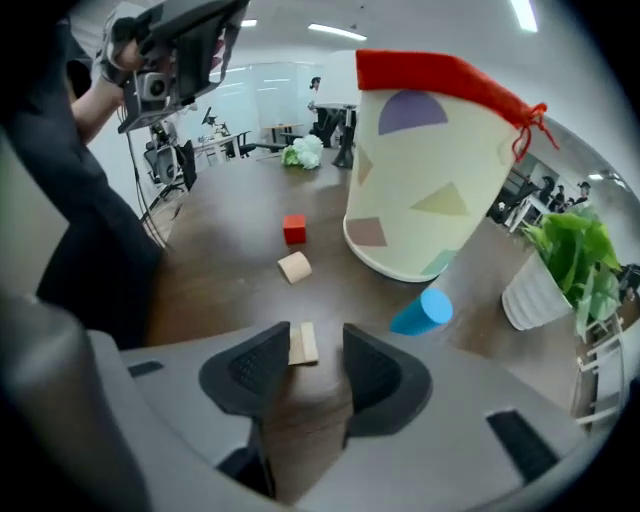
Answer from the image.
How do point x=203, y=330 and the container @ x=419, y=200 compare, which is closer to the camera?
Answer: the container @ x=419, y=200
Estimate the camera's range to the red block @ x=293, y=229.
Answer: 20.2 cm
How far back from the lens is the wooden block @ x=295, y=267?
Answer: 17.7 cm
